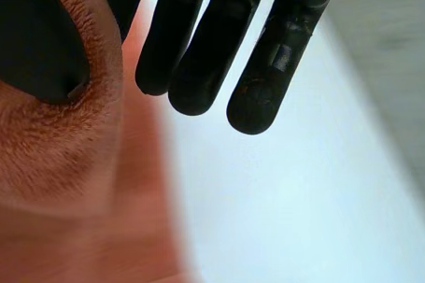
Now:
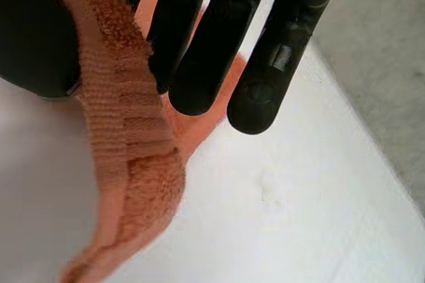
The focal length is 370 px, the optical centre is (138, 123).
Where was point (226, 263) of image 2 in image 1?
out of view
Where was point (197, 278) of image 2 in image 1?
out of view
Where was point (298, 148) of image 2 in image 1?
[343, 249]
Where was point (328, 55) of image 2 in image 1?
[387, 120]
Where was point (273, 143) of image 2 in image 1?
[315, 247]
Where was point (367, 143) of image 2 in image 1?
[423, 227]
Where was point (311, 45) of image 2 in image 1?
[368, 106]
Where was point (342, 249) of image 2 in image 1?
out of view
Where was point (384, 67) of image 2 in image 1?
out of view
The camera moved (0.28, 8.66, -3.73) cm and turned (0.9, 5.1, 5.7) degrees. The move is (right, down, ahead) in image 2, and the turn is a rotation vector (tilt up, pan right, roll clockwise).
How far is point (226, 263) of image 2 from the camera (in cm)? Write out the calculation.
In image 1: out of view, so can't triangulate
Estimated depth ≈ 27.4 cm
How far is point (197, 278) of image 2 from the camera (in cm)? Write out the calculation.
In image 1: out of view, so can't triangulate
Estimated depth ≈ 25.1 cm
